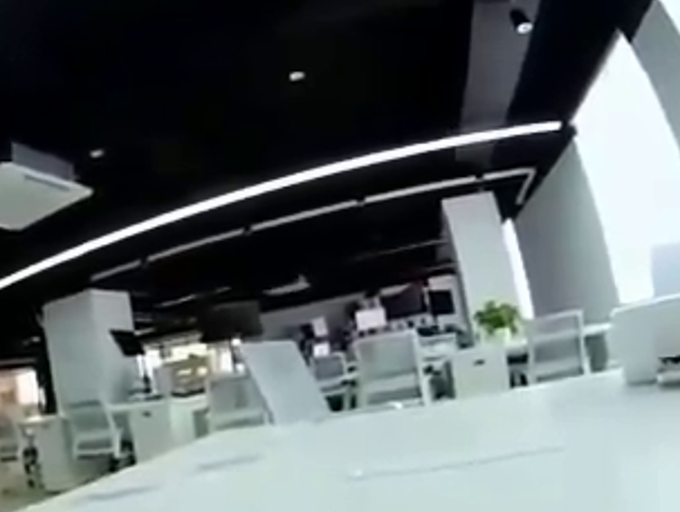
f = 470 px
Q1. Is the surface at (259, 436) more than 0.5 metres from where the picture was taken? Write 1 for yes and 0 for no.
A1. 1

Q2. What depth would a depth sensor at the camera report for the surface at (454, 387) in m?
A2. 3.06 metres.

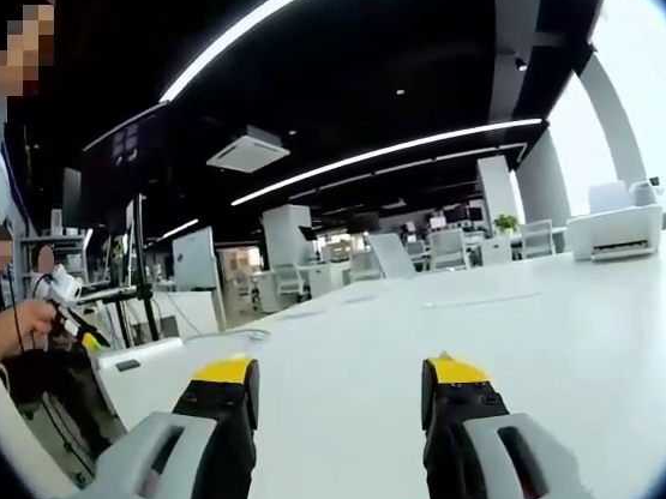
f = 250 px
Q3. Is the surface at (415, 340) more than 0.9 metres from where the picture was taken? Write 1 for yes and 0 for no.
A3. 0

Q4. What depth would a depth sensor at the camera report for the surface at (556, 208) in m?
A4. 3.36 metres.

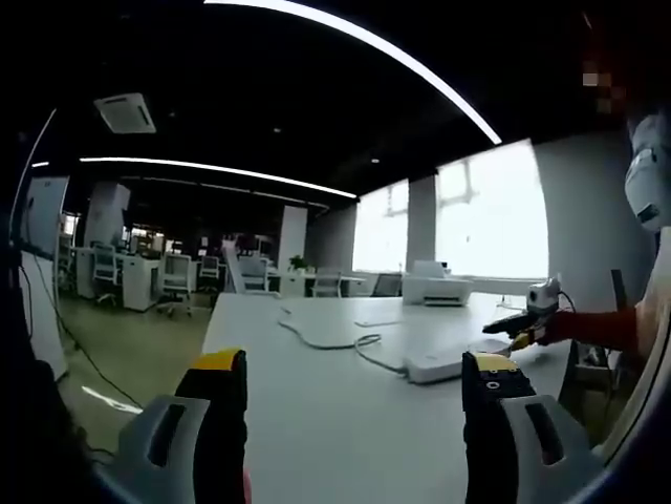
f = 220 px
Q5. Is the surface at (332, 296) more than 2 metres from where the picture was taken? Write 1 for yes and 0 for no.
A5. 1

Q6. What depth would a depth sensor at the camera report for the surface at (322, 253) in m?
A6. 6.38 metres.

